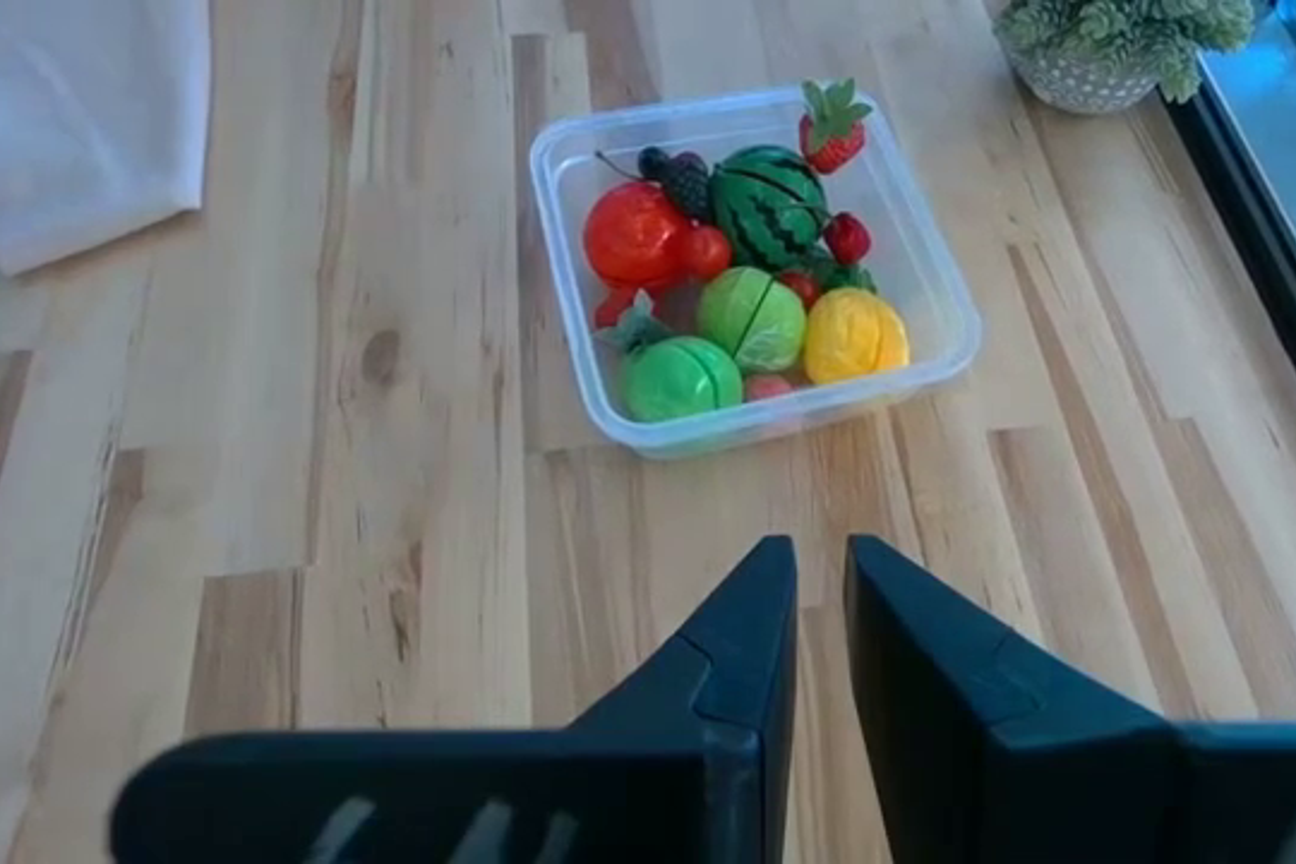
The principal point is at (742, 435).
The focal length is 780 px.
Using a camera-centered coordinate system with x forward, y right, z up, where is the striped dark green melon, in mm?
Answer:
(379, 10, 120)
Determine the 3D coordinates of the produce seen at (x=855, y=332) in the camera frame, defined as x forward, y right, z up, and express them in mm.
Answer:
(373, 53, 49)
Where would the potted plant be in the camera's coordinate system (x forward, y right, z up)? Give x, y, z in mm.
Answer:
(436, 198, 218)
